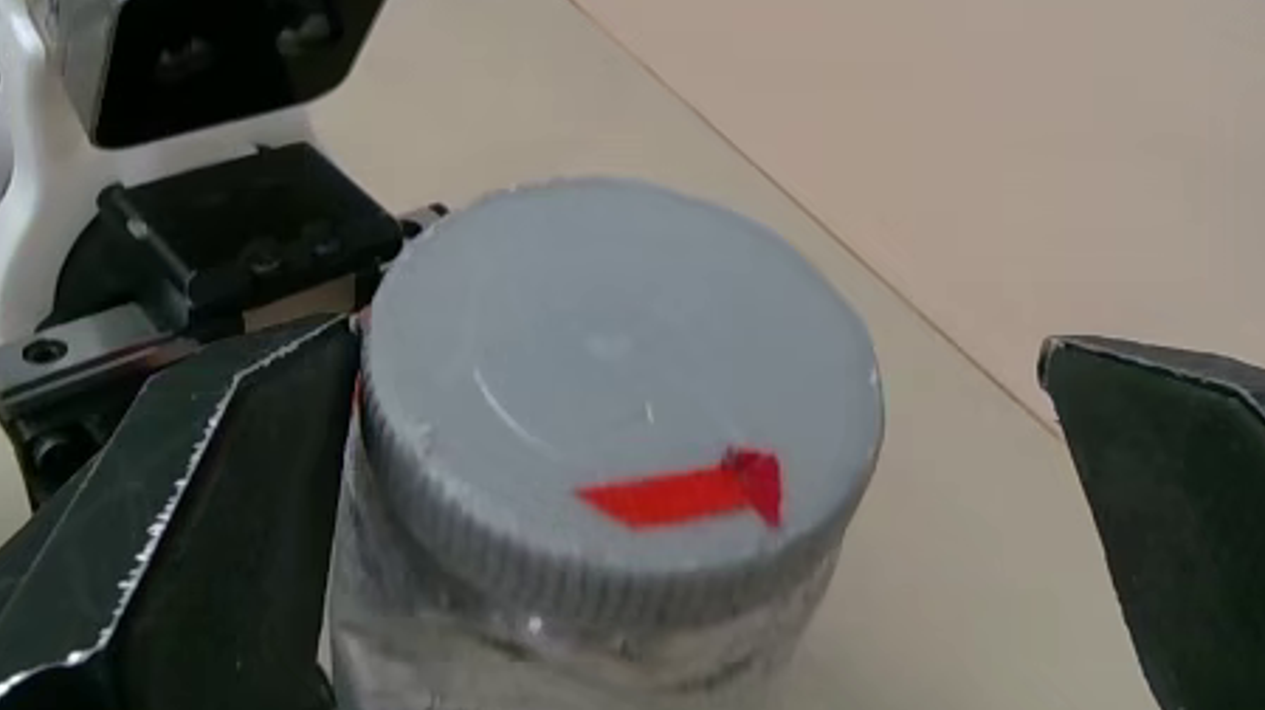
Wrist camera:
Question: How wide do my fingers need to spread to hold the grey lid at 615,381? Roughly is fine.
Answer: 0.04m

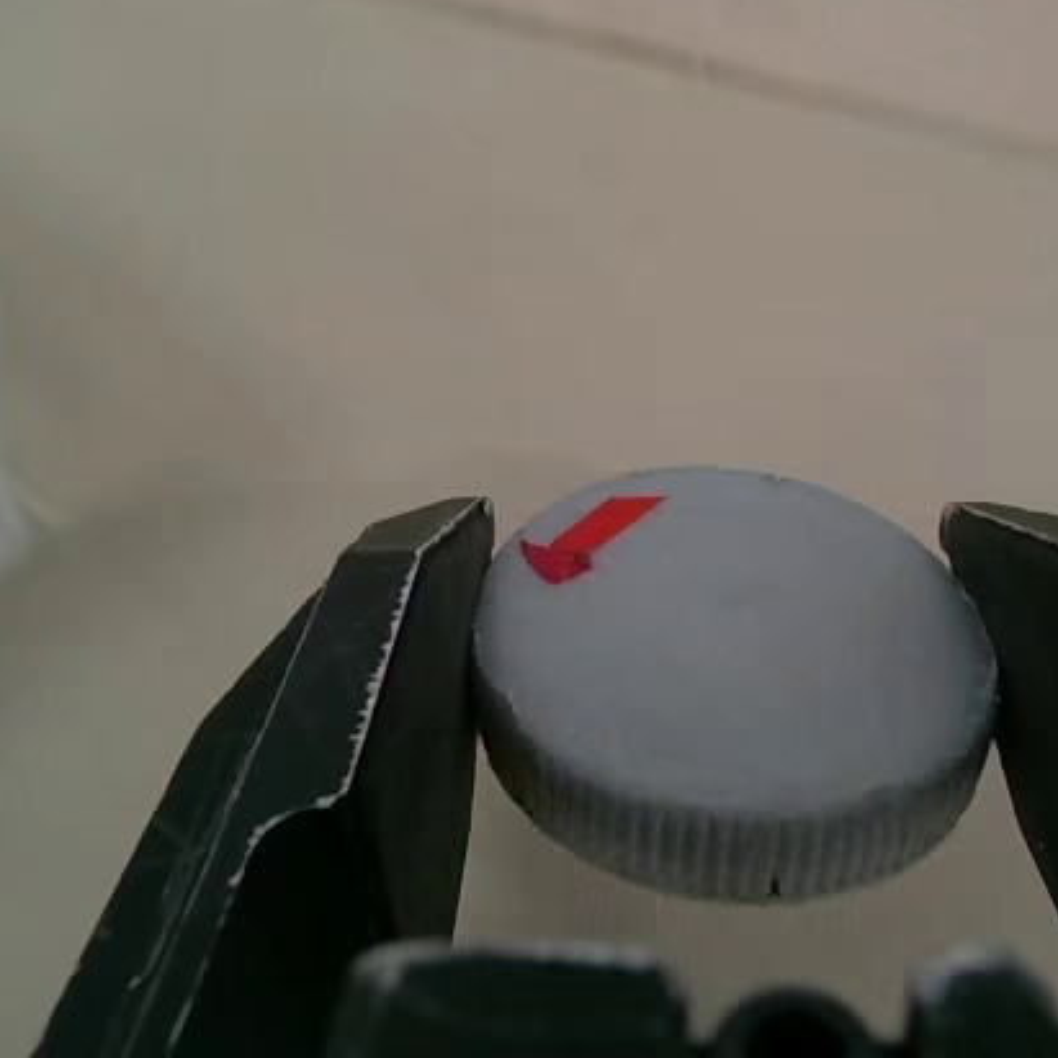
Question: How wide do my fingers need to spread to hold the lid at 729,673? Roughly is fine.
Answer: 0.04m

